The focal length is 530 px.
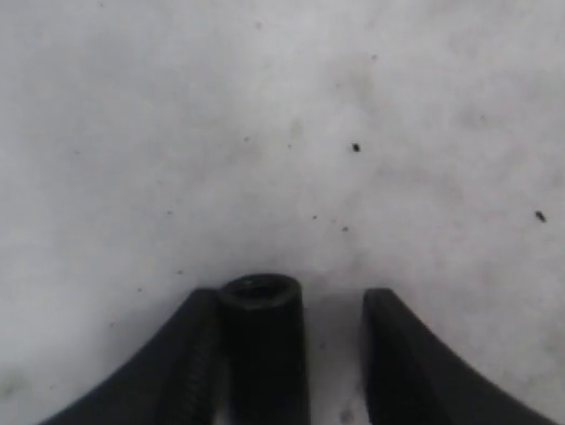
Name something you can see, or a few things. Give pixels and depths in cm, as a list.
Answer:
- black sleeve (264, 372): 10.7 cm

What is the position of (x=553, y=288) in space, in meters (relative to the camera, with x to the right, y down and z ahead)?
(0.065, 0.018, 0.128)

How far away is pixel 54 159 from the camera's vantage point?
10.6cm

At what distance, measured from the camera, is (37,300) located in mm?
112

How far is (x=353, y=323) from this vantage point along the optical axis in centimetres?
12.3

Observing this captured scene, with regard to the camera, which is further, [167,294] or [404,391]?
[167,294]

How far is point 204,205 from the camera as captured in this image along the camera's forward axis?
11.2 centimetres

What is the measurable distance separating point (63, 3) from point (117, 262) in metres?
0.052

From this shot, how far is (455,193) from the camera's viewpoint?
119 millimetres

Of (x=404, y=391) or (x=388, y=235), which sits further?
(x=388, y=235)

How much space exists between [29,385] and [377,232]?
0.081 metres

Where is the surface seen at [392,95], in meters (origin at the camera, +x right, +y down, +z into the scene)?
(0.024, -0.025, 0.112)

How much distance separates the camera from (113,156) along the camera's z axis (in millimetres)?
107

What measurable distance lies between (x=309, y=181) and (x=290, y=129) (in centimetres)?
1.2

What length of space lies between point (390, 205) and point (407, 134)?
0.63 inches

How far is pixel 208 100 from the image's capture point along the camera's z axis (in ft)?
0.351

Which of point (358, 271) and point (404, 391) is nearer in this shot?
point (404, 391)

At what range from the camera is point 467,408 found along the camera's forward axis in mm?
73
